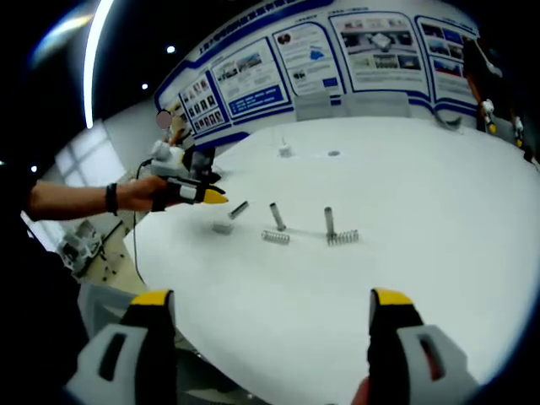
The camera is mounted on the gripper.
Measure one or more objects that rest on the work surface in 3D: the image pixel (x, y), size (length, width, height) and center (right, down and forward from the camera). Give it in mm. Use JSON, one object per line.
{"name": "metal cylindrical rod", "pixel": [327, 211], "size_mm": [12, 7, 56], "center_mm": [92, 34, 261]}

